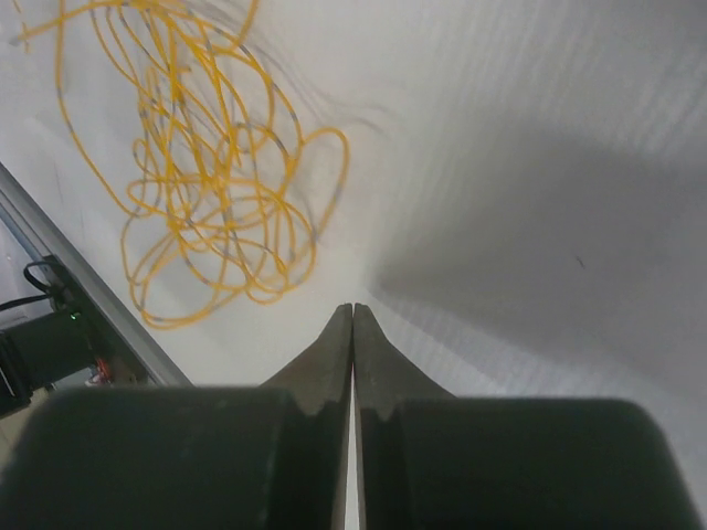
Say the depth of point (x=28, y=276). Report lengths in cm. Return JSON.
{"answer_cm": 48.4}
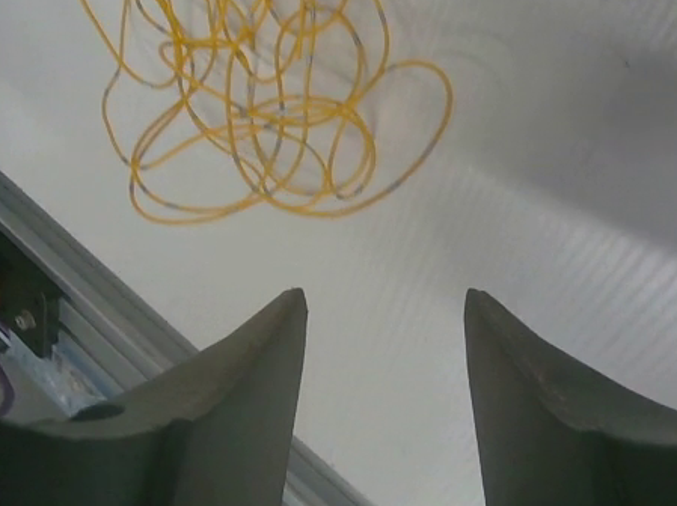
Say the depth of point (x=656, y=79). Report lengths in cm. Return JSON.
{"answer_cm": 14.7}
